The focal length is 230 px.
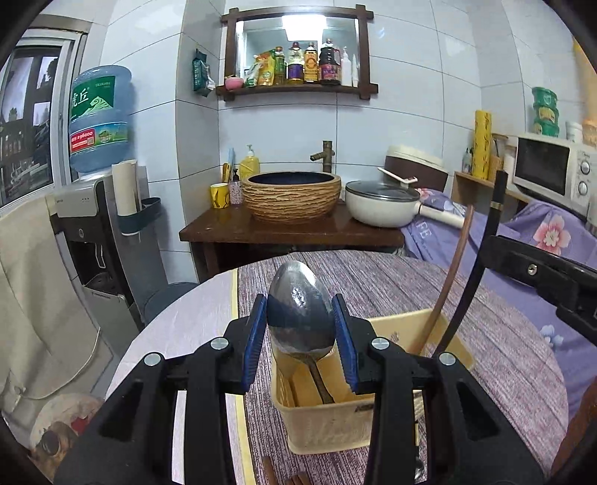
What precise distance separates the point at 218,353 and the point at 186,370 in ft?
0.046

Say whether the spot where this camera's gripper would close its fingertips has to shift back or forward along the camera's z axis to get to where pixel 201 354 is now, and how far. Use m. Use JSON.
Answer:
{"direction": "back", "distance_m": 0.062}

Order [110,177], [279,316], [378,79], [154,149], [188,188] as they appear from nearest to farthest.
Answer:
[279,316] < [110,177] < [154,149] < [188,188] < [378,79]

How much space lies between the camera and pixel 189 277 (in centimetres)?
90.1

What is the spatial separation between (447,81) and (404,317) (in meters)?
1.339

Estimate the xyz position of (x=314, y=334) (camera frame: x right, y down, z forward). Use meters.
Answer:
(0.008, 0.045, 0.104)

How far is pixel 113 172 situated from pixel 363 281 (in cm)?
75.5

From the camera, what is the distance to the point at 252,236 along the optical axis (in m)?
0.735

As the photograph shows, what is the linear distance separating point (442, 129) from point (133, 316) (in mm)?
1656

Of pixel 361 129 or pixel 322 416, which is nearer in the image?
pixel 322 416

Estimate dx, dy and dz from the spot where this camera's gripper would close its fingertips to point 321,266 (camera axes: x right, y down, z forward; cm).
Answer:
(5.2, 2.4, 39.4)

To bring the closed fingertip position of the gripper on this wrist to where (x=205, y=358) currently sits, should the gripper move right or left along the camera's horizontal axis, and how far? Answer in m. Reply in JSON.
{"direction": "left", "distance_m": 0.032}

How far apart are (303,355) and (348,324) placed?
0.035 metres

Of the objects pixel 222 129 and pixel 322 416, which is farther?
pixel 222 129

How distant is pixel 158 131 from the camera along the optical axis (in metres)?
0.653

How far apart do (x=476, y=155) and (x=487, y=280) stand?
27.62 inches

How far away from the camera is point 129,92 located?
1.765 ft

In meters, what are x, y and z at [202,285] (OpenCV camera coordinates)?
(-0.202, 0.093, 0.446)

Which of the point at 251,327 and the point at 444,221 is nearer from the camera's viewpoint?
the point at 251,327

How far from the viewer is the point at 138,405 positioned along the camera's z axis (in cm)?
4.1

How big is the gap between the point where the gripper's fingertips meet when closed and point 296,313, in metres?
0.023

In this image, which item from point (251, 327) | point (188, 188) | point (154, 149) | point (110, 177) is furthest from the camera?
point (188, 188)

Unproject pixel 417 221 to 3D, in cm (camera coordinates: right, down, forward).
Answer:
(41.7, -7.0, 72.7)

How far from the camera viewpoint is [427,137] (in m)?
0.968

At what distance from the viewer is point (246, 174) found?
1029mm

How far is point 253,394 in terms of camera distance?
0.240 m

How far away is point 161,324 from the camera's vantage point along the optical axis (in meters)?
0.335
